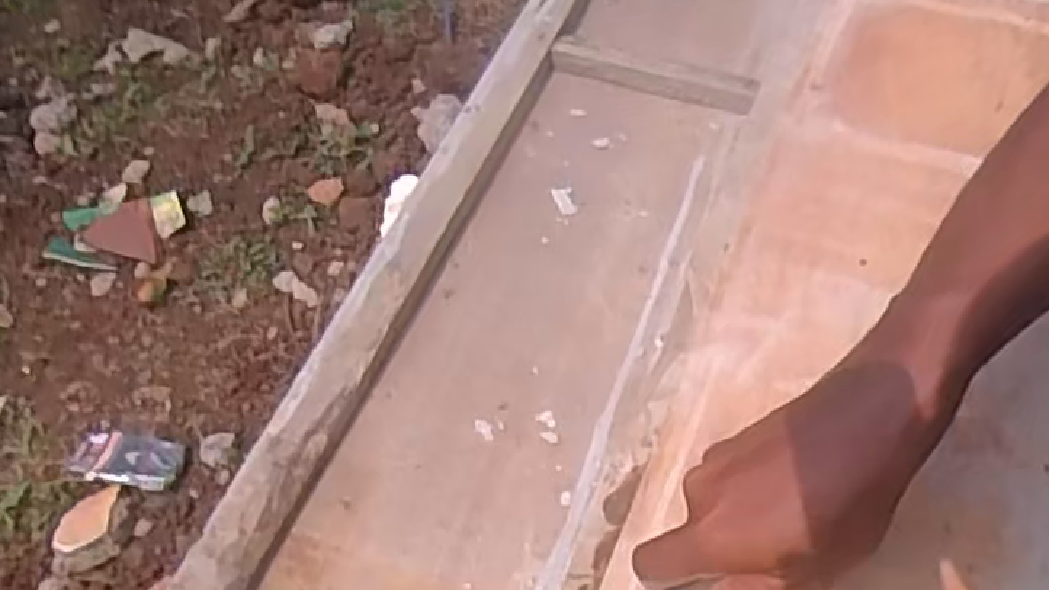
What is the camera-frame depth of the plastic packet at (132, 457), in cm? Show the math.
Edges: (73, 452), (182, 470)
True size across the line of sight ≈ 10.7 cm
Size in pixels = √((182 - 73)² + (470 - 452)²) = 110 px
Focal length ≈ 910 px
Depth = focal length × true size / size in pixels = 910 × 10.7 / 110 = 88.5 cm
